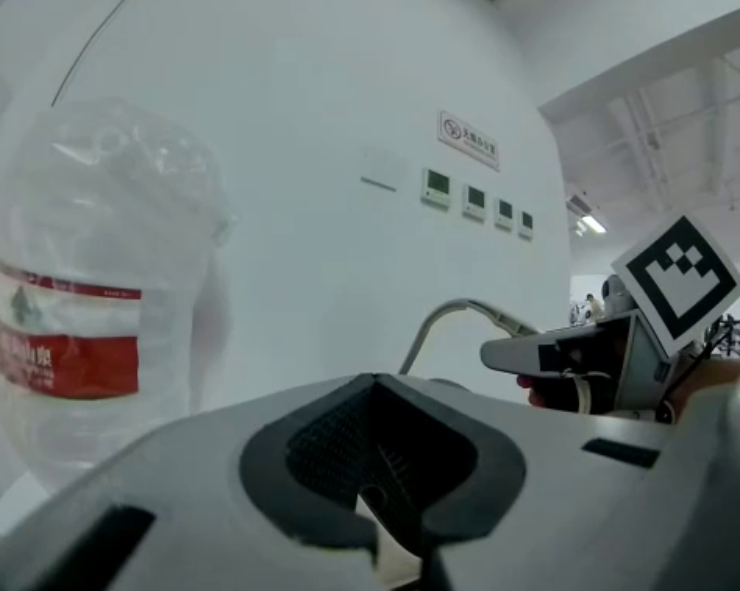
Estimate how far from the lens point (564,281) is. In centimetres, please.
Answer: 82.1 centimetres
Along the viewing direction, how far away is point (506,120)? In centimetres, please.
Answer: 65.6 centimetres
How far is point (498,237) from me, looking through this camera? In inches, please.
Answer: 24.6 inches
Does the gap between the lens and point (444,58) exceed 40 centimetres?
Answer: Yes
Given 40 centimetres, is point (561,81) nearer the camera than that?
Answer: No
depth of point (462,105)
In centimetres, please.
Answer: 56.2 centimetres
